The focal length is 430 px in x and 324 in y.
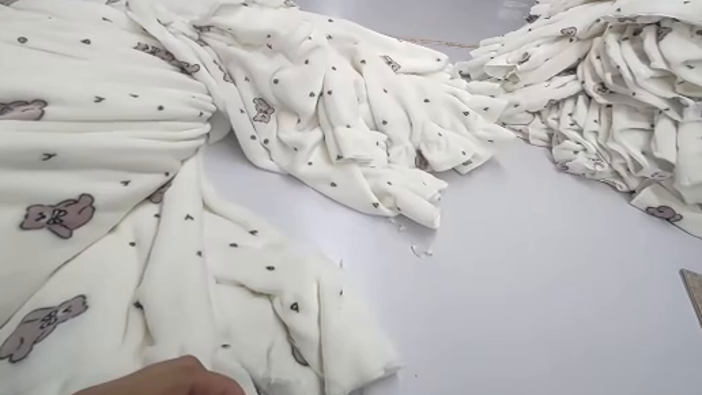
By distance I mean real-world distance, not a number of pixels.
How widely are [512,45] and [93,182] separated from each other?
73.0 cm

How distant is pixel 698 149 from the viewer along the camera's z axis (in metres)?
0.555

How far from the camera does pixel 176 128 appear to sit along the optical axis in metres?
0.455

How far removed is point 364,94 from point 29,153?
40.8 centimetres

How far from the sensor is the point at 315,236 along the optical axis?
1.694 feet

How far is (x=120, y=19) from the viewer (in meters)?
0.450

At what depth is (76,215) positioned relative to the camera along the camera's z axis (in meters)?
0.352

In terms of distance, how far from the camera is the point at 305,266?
0.432 m

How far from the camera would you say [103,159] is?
37.5 cm

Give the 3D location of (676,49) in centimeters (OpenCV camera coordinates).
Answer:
(42.8, -25.2, 50.8)

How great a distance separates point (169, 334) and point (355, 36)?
1.839 ft

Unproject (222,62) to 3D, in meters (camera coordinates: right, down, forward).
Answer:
(-0.176, -0.240, 0.541)

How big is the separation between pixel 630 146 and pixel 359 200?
41.4 cm

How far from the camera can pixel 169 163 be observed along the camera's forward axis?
17.86 inches

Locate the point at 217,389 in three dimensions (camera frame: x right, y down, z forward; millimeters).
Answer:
(-61, 112, 234)

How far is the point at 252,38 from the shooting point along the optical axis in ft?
1.731
